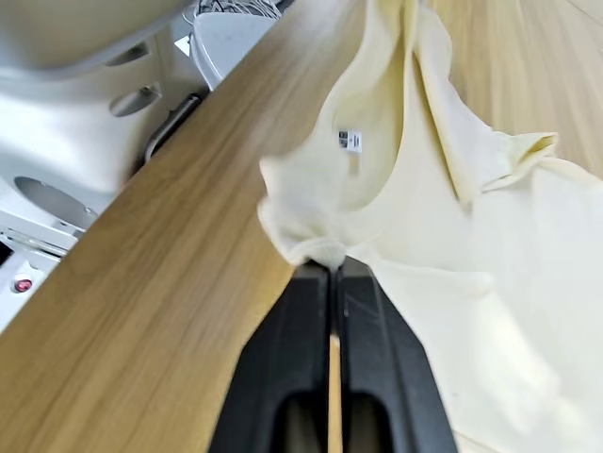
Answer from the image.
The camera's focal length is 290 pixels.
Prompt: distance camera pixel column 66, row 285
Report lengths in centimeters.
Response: 12.3 cm.

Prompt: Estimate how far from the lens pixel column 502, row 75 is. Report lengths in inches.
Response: 14.4 in.

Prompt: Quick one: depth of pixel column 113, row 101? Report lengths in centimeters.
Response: 14.3 cm.

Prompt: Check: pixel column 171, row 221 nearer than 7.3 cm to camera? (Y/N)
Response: N.

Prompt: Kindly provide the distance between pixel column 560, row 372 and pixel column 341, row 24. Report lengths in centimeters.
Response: 35.3 cm.

